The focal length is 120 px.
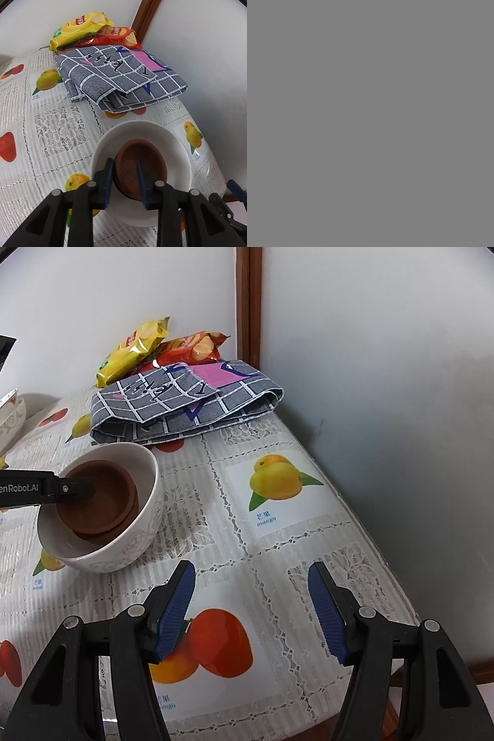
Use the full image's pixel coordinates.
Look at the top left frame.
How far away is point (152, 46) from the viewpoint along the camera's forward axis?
0.42 meters

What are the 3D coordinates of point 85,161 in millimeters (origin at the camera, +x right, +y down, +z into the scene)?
(-53, 52, 152)

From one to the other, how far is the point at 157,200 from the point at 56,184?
0.13 meters

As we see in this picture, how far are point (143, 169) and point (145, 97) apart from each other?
0.16 metres

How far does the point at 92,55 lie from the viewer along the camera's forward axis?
0.707 ft

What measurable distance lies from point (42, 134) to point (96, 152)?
10.8cm

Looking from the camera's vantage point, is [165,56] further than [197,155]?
Yes

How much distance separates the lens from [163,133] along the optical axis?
0.15 meters

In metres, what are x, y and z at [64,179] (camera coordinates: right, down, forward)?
(-0.081, 0.074, 0.130)

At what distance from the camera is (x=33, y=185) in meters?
0.11

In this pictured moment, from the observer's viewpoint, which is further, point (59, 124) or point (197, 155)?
point (197, 155)

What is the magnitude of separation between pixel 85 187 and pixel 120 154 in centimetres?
5.4

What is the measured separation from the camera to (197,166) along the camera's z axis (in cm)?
19.0

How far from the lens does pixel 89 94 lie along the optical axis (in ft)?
0.47

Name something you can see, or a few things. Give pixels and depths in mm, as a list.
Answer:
- folded grey checked cloth (119, 79): 204 mm
- white bowl (174, 144): 143 mm

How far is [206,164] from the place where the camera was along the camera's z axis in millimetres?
196

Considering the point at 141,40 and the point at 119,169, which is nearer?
the point at 119,169

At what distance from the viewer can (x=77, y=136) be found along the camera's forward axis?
0.17 meters
